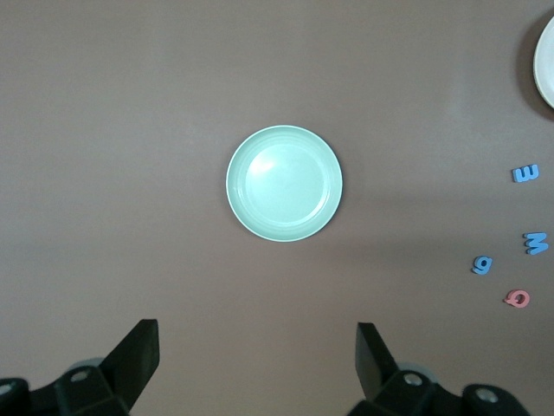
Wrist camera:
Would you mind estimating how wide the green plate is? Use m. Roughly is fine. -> 0.20
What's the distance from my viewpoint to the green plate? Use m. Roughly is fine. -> 0.59
